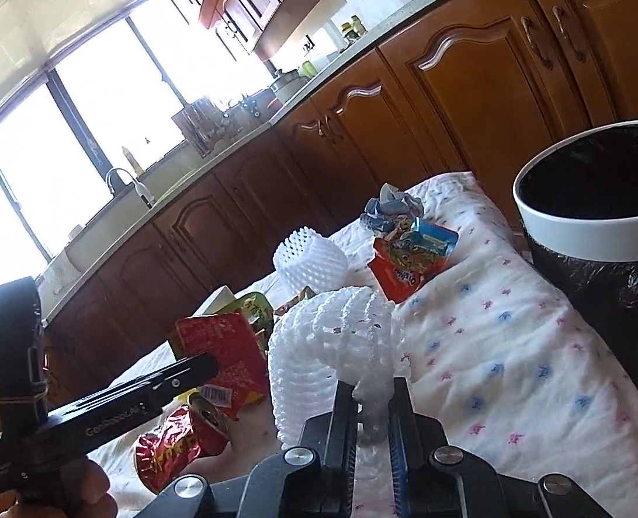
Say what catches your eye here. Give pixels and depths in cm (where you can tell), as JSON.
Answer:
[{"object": "bin", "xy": [628, 220], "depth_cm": 13.7}, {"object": "white foam net", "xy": [336, 348]}]

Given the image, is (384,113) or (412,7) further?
(384,113)

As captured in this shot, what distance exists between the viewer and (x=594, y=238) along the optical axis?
15.9 cm

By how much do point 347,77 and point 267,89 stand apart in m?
1.057

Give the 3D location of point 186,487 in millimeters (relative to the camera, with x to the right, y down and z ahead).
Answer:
(-31, 48, 63)

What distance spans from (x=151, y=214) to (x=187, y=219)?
169mm

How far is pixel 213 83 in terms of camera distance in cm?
204.4

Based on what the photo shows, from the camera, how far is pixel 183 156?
1.873 m

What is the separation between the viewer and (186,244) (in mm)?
1524

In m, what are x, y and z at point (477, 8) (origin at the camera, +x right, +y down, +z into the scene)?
(0.280, -0.499, 0.527)

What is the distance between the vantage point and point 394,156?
1.091 m

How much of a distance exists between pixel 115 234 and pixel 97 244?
12.3 cm

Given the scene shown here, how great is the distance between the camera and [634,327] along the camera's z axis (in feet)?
0.483

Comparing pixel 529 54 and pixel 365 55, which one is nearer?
pixel 529 54

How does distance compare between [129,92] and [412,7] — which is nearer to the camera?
[412,7]

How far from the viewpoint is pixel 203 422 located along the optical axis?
235mm

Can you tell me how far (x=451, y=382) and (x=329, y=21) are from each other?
6.277 ft

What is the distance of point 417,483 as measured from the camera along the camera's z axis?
0.065m
